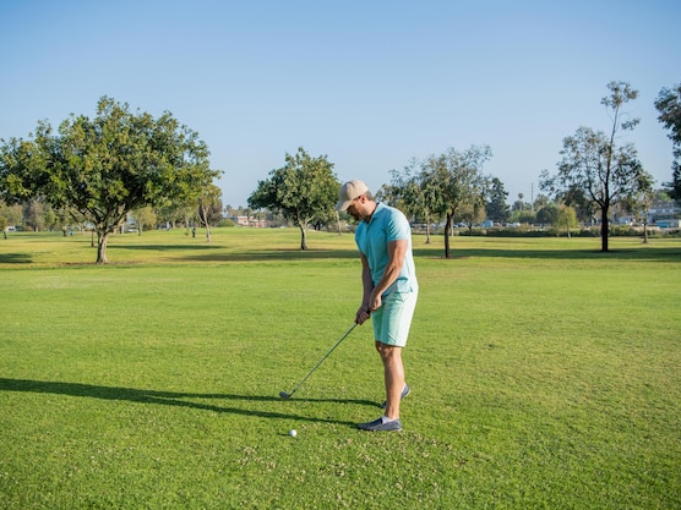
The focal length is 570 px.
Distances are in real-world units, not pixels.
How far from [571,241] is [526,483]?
80.7m

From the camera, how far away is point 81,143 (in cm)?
3915

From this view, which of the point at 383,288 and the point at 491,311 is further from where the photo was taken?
the point at 491,311

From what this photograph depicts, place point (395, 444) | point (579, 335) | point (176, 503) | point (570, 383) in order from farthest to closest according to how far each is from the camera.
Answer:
point (579, 335) > point (570, 383) > point (395, 444) > point (176, 503)

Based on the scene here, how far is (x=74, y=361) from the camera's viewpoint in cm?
951

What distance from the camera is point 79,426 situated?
6.45m

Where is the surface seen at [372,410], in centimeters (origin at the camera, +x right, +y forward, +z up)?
(39, 697, -189)

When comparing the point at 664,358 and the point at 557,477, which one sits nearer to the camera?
the point at 557,477

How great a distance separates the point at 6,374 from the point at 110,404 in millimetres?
2597

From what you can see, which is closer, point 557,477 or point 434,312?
point 557,477

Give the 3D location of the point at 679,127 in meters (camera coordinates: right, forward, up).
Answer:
(25.85, 44.00, 9.73)

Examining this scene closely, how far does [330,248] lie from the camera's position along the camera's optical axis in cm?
6146

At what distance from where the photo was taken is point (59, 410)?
22.9 ft

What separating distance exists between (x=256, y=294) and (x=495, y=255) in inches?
1311

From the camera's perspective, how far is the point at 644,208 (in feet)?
182

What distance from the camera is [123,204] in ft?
141

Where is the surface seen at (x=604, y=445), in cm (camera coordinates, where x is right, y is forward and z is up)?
(268, 585, -194)

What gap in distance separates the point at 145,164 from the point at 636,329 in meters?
35.1

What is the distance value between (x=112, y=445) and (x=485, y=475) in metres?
3.73

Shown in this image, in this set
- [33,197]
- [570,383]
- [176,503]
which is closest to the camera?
[176,503]

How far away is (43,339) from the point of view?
11436 mm

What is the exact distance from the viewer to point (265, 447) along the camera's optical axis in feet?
19.2

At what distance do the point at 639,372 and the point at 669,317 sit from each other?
239 inches
